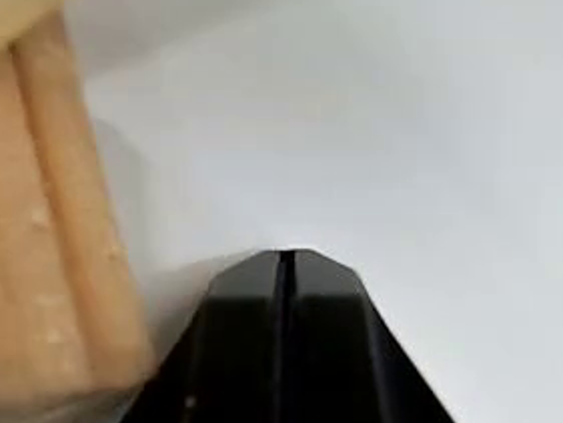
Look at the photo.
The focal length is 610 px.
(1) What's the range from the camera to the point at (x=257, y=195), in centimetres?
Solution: 10.5 centimetres.
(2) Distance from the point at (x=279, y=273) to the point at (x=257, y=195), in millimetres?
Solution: 19 millimetres.
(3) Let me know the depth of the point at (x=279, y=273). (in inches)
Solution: 3.5 inches.
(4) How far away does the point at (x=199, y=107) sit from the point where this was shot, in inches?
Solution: 4.3 inches.
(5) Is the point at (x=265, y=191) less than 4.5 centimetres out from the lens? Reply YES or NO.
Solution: NO.
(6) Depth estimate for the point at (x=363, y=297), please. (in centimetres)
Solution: 8.2 centimetres.
